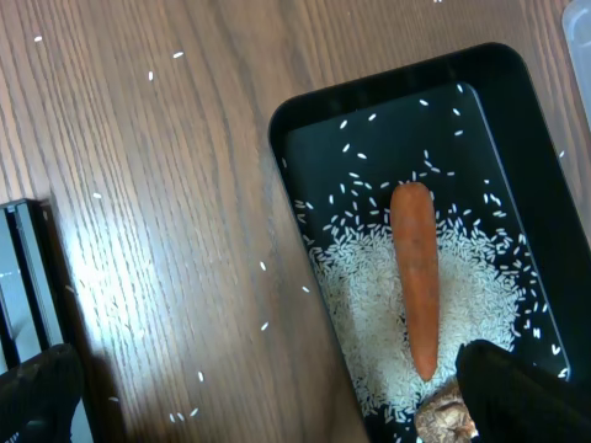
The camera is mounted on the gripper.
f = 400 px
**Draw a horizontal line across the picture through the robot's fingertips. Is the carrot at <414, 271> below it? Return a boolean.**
false

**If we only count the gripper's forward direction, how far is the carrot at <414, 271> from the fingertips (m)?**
0.149 m

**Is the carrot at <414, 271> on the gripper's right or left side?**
right

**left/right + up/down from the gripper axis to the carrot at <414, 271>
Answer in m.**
right by 0.094 m, then down by 0.070 m

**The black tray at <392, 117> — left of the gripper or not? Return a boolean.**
false

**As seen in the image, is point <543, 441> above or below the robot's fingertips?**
below

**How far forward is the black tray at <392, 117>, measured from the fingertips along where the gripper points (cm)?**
22.2 cm

